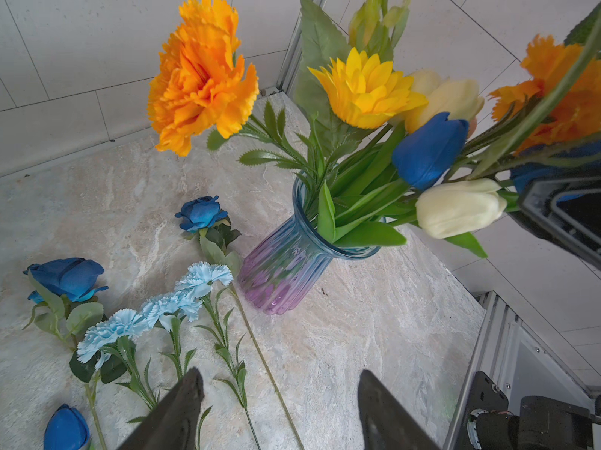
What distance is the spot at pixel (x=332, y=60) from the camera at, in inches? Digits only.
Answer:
7.5
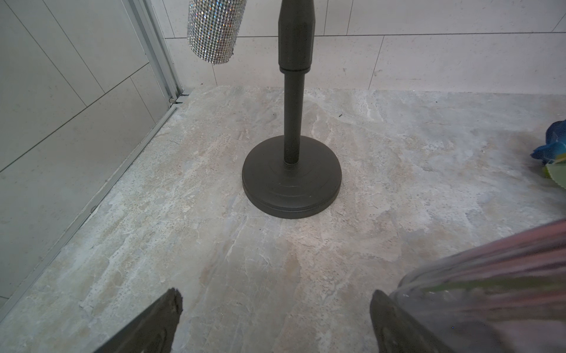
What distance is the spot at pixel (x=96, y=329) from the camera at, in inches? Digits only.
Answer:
5.7
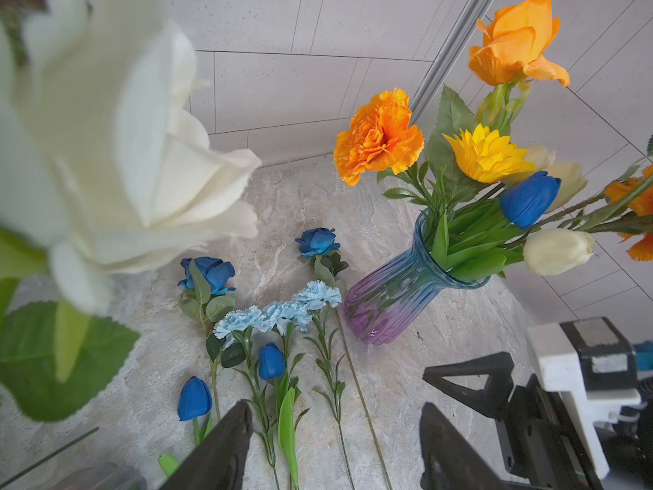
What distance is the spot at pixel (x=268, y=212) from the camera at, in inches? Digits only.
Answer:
20.0
